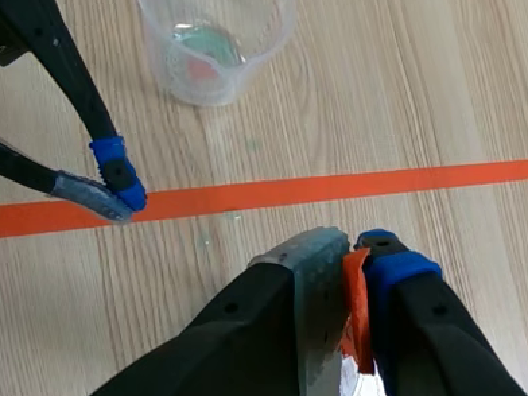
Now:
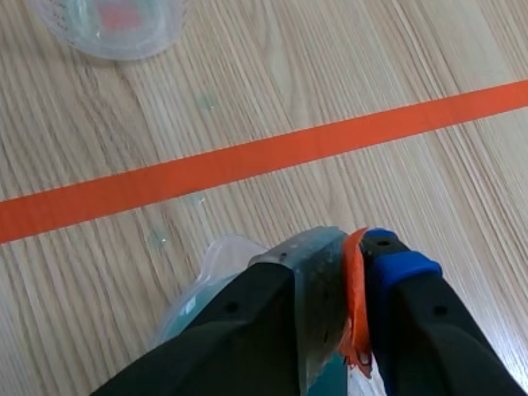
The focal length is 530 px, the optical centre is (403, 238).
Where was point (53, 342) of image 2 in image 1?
[121, 303]
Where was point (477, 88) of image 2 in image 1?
[455, 163]
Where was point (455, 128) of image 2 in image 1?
[432, 192]
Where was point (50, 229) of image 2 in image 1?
[131, 222]
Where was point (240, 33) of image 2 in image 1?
[287, 93]
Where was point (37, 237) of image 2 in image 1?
[121, 226]
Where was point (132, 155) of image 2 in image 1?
[195, 176]
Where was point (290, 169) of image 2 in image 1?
[305, 204]
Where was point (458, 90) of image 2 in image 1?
[440, 163]
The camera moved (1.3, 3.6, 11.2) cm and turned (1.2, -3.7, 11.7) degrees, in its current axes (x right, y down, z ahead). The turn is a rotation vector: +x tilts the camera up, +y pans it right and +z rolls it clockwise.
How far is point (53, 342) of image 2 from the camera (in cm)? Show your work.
Match in image 1: (121, 303)
Lens distortion: too large to triangulate
Depth by eye ≈ 24.1 cm
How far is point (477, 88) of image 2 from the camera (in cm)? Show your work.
Match in image 1: (455, 163)
Lens distortion: small
Without the rotation = (455, 163) rotated by (-1.2, 3.7, -11.7) degrees = (474, 161)
Disparity in y = 161 - 88 = 73 px
Pixels from centre = 161 - 238 = -77 px
Depth = (focal length · move down - pixels from centre · move ahead) / disparity = (530 · 3.6 - (-77) · 11.2) / 73 = (1908 - (-862.4)) / 73 = 2770.4 / 73 = 38.0 cm
